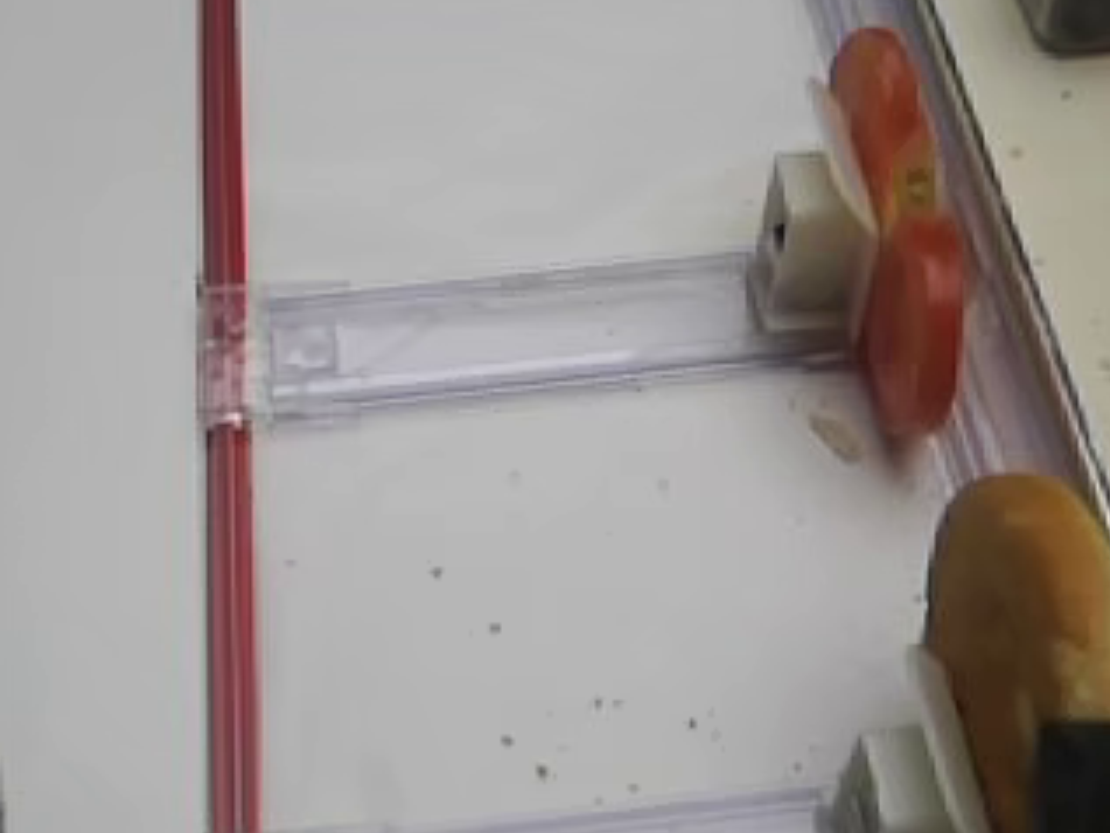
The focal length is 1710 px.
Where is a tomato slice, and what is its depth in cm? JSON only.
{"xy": [915, 295], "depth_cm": 35.0}
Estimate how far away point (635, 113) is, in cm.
44.8
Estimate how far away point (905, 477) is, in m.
0.38
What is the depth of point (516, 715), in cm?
35.4
